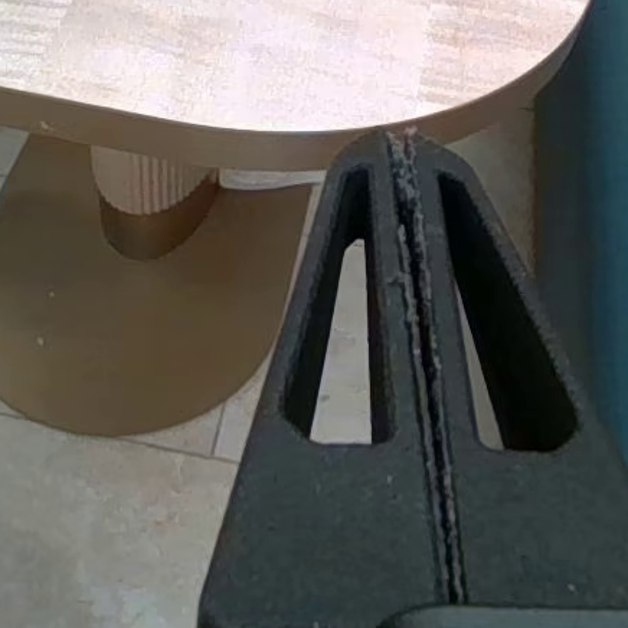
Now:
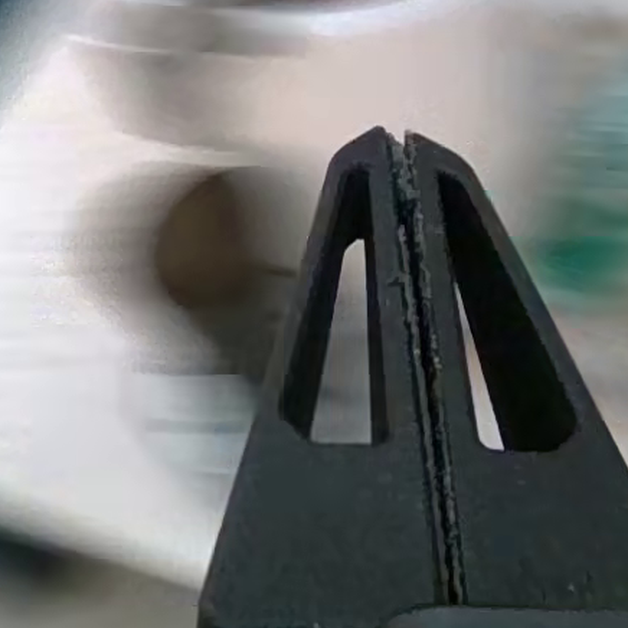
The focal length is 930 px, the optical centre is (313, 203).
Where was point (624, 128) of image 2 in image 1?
out of view
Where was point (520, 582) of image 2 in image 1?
on the gripper
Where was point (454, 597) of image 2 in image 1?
on the gripper
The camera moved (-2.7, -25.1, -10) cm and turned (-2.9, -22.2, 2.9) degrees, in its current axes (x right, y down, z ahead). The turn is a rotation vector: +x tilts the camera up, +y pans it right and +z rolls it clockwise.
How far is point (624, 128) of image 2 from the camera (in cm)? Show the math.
Same point in image 1: out of view, so can't triangulate
Depth ≈ 45.0 cm
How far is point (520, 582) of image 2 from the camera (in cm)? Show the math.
Same point in image 1: it moves with the camera, so can't triangulate
Depth ≈ 6.4 cm
